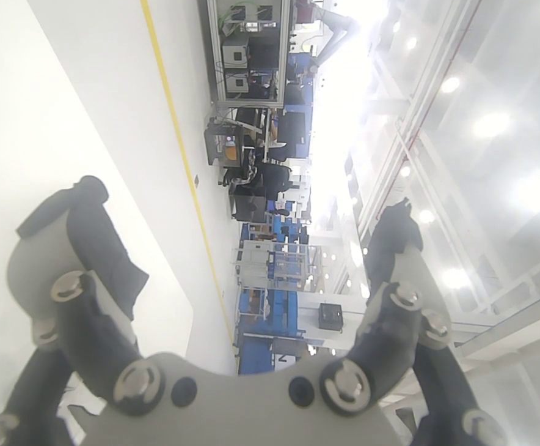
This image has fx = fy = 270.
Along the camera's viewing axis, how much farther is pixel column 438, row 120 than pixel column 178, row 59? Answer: roughly 5.98 meters
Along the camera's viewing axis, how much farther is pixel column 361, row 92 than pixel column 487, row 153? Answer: roughly 2.32 meters
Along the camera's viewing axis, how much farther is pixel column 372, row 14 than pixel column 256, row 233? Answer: roughly 1.32 meters
